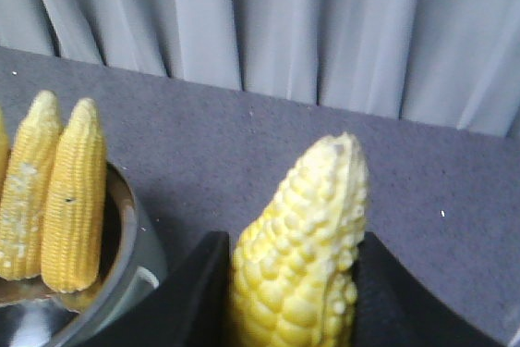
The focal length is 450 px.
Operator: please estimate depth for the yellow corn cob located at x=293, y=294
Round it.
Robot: Approximately 10 cm
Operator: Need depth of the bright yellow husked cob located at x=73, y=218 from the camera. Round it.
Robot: Approximately 41 cm
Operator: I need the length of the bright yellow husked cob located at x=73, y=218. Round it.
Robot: Approximately 18 cm
